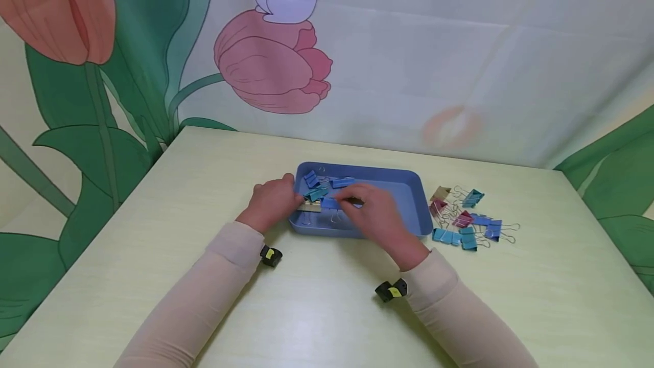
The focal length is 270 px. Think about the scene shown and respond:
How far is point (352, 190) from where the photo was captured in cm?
41.3

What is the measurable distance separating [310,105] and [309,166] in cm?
15.3

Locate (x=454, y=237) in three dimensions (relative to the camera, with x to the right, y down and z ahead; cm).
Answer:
(23.6, 11.8, 53.3)

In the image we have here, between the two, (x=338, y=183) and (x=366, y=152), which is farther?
(x=366, y=152)

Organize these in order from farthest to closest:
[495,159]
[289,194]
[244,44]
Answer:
[495,159], [244,44], [289,194]

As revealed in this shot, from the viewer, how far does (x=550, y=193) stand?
67.6 centimetres

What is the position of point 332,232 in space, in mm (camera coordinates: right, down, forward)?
(-3, 100, 493)

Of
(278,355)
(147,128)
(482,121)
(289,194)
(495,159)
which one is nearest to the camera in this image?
(278,355)

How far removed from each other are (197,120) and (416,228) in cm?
59.5

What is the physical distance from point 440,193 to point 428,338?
301mm

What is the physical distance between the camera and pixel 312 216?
53.7 centimetres

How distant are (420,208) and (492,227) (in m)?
0.154

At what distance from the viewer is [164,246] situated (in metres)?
0.472

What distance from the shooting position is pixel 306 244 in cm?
49.1

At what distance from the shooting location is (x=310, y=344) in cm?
38.9

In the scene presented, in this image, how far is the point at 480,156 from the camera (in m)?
0.712

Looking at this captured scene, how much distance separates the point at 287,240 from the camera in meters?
0.496

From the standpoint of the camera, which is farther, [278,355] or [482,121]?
[482,121]

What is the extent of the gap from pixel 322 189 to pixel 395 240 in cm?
24.0

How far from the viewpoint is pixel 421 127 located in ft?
2.156

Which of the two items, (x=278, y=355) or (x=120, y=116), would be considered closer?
(x=278, y=355)

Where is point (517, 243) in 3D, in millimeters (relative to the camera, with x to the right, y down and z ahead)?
(372, 138, 554)

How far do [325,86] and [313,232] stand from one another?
1.105 ft
